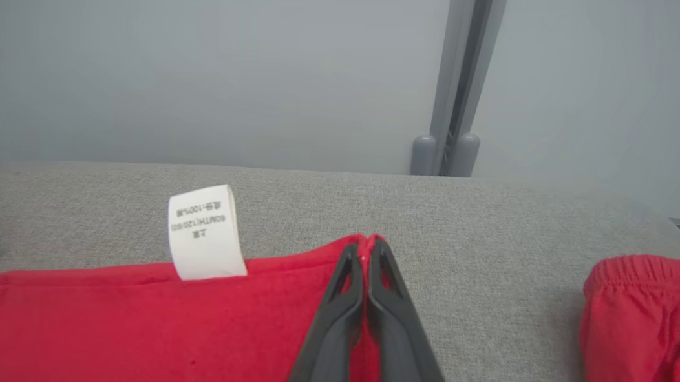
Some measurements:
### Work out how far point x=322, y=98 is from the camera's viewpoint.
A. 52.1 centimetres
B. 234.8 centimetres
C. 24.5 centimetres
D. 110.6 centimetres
A.

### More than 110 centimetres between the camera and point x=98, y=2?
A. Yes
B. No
B.

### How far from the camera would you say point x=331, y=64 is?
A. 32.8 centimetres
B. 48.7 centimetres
B.

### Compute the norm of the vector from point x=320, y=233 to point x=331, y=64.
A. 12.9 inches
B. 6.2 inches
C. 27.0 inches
A.

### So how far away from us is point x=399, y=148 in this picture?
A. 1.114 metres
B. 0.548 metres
B.

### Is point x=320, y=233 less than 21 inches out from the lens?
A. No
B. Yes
B.

